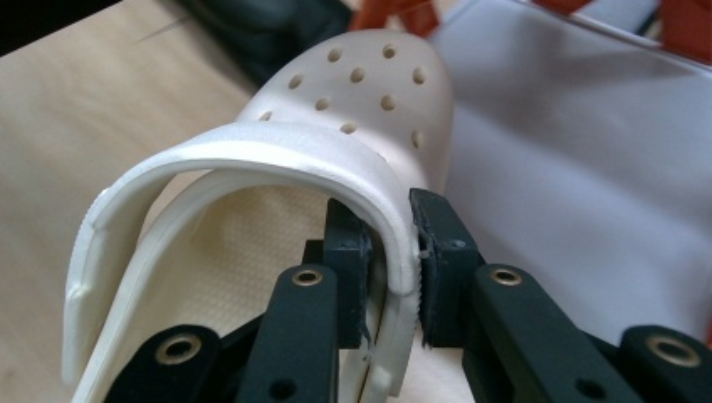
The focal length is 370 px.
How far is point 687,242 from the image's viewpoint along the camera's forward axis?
0.645 feet

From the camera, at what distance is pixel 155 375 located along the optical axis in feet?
0.17

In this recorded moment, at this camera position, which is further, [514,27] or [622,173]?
[514,27]

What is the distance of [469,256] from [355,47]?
0.420ft

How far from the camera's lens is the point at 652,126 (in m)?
0.24

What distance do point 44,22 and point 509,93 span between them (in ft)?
1.38

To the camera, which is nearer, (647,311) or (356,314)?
(356,314)

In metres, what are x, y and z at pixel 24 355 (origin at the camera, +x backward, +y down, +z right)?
(-0.184, 0.078, -0.167)

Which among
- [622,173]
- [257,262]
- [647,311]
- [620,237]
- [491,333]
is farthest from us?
[622,173]

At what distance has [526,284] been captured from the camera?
0.225 ft

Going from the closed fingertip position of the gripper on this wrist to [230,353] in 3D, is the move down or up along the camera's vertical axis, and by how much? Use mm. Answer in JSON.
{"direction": "down", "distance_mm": 20}

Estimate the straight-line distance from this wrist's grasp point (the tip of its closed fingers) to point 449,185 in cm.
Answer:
12.1

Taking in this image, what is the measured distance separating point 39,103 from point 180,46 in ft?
0.38

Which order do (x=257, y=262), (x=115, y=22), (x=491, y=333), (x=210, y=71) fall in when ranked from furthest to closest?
(x=115, y=22)
(x=210, y=71)
(x=257, y=262)
(x=491, y=333)

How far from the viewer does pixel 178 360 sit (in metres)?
0.06

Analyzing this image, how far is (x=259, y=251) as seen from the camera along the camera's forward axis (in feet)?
0.44

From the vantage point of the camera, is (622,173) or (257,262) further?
(622,173)

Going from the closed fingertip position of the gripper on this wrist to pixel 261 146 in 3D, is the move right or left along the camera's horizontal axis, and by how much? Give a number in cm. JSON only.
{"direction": "left", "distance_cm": 2.9}

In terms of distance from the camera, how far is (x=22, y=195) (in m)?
0.23

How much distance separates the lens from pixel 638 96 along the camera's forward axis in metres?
0.26

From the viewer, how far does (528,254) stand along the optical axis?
19.7 cm

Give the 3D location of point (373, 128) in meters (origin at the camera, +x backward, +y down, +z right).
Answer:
(-0.134, -0.027, 0.007)

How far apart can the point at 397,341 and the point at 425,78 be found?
0.12 metres

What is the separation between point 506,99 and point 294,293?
0.24 m

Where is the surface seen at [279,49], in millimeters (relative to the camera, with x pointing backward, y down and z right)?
(-269, -112, -56)

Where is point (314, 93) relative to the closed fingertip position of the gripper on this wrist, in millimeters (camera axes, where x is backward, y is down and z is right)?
(-44, -53, -26)

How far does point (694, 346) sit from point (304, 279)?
0.07 metres
